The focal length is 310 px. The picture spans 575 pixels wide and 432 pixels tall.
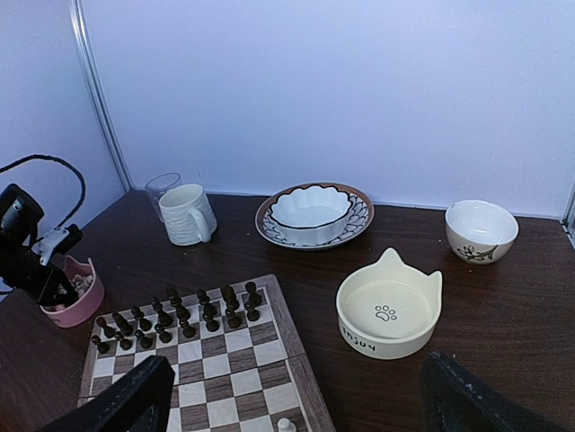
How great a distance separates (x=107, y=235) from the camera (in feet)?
2.084

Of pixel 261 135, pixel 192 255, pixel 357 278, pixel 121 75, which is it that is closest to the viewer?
pixel 357 278

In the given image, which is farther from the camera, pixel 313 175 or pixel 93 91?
pixel 93 91

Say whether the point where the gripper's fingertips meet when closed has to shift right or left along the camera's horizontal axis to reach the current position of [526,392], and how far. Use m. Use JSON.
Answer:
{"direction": "right", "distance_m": 0.254}

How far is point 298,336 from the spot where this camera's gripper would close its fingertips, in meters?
0.253

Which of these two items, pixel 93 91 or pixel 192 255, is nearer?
pixel 192 255

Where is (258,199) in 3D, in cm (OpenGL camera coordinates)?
(-7.4, 3.1, -67.2)

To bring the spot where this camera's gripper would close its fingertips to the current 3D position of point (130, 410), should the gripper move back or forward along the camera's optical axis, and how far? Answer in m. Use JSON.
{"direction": "back", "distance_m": 0.027}

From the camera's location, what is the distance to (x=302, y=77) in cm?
54.0

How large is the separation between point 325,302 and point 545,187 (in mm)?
497

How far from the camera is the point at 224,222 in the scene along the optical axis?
24.08 inches

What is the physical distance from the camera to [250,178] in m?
0.708

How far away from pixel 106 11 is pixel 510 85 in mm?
949

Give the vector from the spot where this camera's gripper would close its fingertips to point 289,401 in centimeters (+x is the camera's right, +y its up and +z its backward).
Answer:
(-0.4, -13.0, -16.8)

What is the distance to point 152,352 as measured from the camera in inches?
12.79

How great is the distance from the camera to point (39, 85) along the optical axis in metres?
0.557

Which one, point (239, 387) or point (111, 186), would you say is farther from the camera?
point (111, 186)

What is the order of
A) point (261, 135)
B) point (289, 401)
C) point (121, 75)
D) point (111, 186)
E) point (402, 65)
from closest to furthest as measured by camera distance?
1. point (289, 401)
2. point (402, 65)
3. point (261, 135)
4. point (121, 75)
5. point (111, 186)

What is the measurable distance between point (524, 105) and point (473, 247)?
0.959 feet

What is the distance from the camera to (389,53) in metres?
0.461

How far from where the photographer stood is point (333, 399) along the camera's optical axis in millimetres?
279

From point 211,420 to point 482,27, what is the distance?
663 mm

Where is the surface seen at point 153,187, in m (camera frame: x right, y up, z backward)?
(-0.301, 0.056, -0.615)

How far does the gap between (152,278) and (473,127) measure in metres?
0.632

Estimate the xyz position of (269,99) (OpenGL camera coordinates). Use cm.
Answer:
(-4.6, 23.0, -58.8)

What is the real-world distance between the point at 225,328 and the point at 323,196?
30.6 centimetres

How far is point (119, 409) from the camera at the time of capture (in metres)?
0.060
